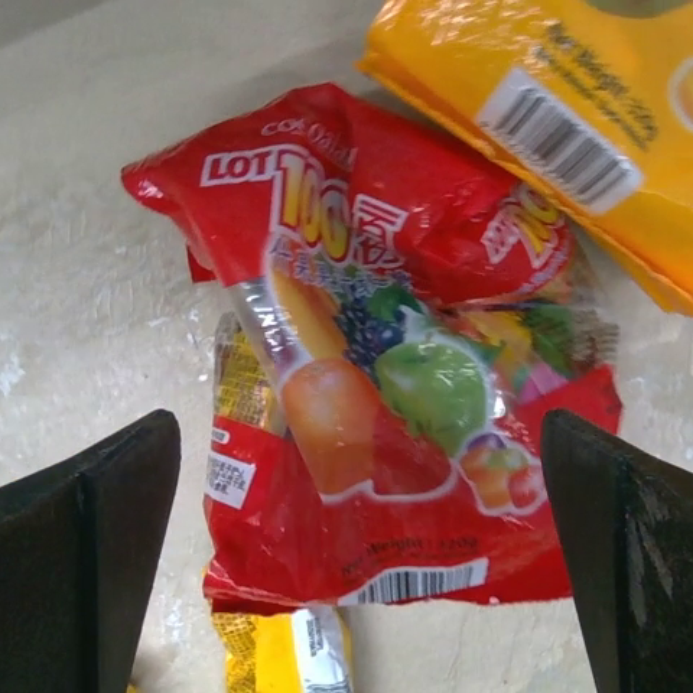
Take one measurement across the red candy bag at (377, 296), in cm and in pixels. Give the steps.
Real size ≈ 15.5 cm
Endpoints: (336, 87), (436, 594)
Size in the image = sqrt((436 - 336)^2 + (594 - 87)^2) = 517 px
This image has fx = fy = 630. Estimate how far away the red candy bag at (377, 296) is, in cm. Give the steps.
Distance from the camera = focal length * real size / size in the image = 630 * 15.5 / 517 = 18.9 cm
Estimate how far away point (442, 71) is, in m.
0.173
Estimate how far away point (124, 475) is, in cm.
11.5
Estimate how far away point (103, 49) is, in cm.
23.0
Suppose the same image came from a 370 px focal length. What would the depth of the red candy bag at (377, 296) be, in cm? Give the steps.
Distance from the camera = focal length * real size / size in the image = 370 * 15.5 / 517 = 11.1 cm
